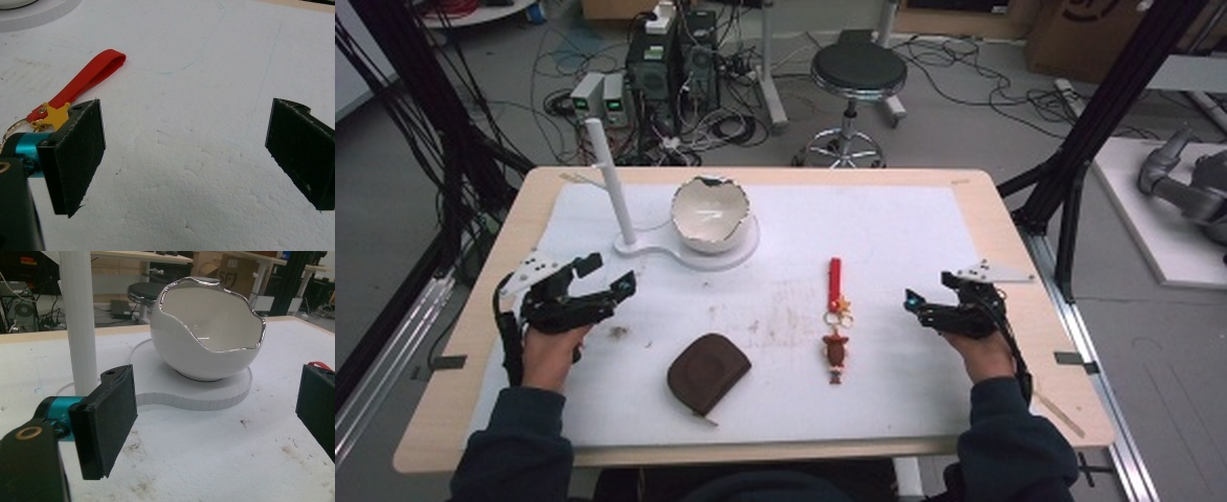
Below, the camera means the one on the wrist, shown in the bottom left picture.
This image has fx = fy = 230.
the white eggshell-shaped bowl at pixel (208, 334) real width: 12.4 centimeters
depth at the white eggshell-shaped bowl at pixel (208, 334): 32.6 centimeters
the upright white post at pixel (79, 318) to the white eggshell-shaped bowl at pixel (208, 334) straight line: 18.7 centimeters
